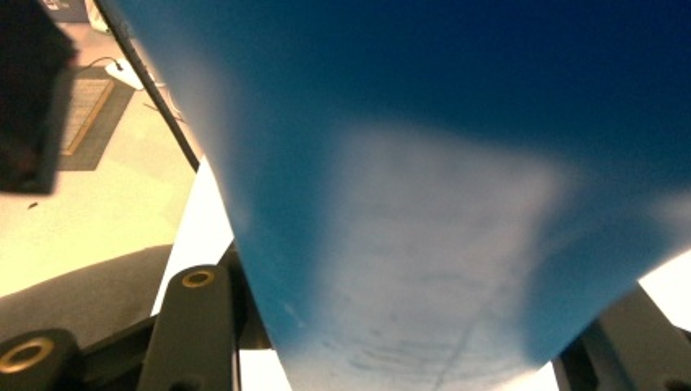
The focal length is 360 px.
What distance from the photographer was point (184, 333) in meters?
0.061

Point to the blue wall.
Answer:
(457, 202)

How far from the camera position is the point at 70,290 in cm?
37.8

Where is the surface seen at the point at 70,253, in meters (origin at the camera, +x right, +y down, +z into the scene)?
(-0.834, 0.178, 1.070)

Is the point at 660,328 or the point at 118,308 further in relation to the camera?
the point at 118,308

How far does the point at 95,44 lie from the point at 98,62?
178 millimetres

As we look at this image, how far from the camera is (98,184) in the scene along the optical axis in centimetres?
122.7

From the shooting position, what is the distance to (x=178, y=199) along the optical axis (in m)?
1.194

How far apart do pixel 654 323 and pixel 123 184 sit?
1432 mm

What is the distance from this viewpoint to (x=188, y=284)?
0.074m

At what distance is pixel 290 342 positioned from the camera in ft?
0.255

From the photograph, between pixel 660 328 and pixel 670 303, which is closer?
pixel 660 328

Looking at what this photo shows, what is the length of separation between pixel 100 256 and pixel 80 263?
55mm

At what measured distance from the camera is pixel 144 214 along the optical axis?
1158 mm

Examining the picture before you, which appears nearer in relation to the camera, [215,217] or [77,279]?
[215,217]

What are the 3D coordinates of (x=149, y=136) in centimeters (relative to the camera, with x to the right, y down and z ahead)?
(-76.4, -23.0, 137.5)

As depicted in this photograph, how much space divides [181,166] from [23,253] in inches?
20.50

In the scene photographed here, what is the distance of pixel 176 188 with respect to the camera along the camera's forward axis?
4.010 ft
